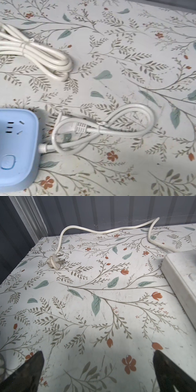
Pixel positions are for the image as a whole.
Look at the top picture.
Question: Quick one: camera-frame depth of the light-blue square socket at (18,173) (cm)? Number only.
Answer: 23.2

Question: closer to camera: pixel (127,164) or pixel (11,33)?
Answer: pixel (127,164)

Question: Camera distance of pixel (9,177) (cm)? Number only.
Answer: 22.9

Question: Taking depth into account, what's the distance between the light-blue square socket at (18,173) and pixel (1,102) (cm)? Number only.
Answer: 13.1

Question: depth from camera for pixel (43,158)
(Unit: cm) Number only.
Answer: 27.2

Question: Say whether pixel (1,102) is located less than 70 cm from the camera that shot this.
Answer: Yes

